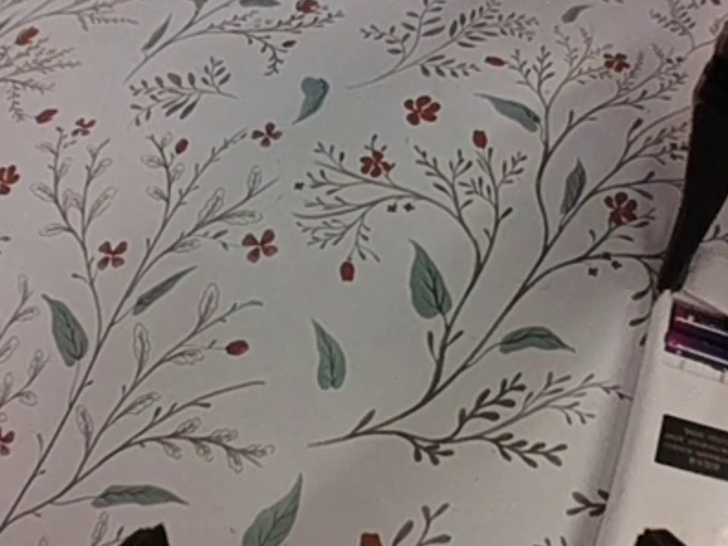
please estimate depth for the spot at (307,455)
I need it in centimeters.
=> 20.3 centimeters
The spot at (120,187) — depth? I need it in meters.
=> 0.256 meters
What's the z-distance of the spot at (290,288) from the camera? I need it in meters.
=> 0.231 meters
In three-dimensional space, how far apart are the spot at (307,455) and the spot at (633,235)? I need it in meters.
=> 0.152 meters
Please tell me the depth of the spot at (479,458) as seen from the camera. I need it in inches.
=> 7.9 inches
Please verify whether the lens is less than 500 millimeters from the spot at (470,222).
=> yes
